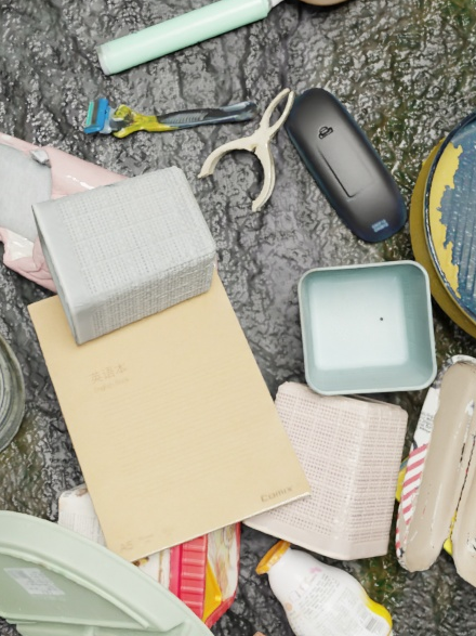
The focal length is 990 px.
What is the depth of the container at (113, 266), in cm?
73.4
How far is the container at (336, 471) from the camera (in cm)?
74.9
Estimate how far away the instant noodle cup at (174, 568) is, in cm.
77.6
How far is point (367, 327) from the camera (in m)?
0.700
